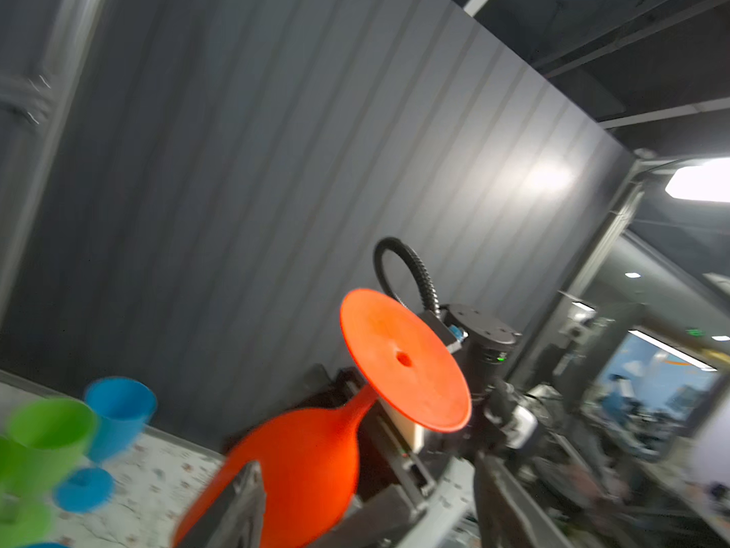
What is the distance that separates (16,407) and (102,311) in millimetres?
183

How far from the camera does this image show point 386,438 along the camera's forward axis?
8.49 inches

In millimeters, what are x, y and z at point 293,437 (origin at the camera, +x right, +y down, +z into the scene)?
(-35, 77, 170)

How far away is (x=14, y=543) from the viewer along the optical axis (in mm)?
421

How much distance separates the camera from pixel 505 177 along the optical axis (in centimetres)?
68.8

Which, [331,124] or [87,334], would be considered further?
[87,334]

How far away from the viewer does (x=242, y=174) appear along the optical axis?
0.631m

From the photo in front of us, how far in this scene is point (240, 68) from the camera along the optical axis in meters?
0.591

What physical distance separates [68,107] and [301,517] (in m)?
0.723

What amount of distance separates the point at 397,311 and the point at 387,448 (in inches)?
3.70

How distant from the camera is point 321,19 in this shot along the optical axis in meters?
0.587

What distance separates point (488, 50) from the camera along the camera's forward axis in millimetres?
626

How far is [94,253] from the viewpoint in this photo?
635 mm

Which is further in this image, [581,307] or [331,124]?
[581,307]

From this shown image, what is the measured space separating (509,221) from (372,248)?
293 millimetres

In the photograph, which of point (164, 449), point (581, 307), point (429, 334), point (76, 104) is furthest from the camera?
point (581, 307)

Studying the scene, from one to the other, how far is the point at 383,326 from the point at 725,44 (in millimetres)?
3672

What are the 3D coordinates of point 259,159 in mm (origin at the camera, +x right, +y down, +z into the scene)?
(-191, -194, 628)

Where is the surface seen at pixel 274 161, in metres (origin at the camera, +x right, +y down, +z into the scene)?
(-0.164, -0.191, 0.632)

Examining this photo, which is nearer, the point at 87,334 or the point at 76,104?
the point at 76,104

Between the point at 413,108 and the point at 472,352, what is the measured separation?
1.674ft

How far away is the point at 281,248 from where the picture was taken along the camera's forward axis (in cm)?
67.1

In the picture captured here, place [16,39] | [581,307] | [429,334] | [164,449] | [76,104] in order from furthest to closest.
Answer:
1. [581,307]
2. [164,449]
3. [76,104]
4. [16,39]
5. [429,334]
